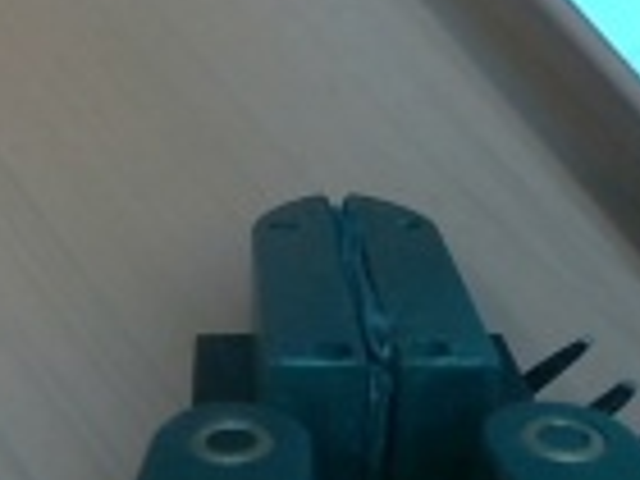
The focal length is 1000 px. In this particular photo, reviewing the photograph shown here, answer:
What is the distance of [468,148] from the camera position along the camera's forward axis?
0.12 meters

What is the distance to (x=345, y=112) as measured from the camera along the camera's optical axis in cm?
12.4

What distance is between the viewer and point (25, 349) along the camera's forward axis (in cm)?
11.2

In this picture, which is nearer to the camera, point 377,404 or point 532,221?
point 377,404

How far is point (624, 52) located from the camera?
13.1 centimetres

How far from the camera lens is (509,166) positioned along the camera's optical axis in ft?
0.41

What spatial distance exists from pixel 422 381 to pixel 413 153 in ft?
0.17

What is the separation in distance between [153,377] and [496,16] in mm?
61

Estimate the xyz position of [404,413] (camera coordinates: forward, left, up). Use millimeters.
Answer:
(77, -6, -13)

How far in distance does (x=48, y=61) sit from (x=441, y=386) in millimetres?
71

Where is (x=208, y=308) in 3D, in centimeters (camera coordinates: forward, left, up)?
(11.6, 1.3, -0.8)

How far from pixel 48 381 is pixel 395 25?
62mm

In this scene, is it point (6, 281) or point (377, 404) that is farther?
point (6, 281)

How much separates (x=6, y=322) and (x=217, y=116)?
35 mm

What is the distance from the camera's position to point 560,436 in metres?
0.07

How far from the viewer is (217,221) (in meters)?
0.12

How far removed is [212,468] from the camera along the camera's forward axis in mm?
67

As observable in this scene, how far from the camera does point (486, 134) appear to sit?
0.411ft

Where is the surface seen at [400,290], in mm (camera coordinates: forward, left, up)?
(85, -7, -4)

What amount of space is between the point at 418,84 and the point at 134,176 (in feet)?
0.12
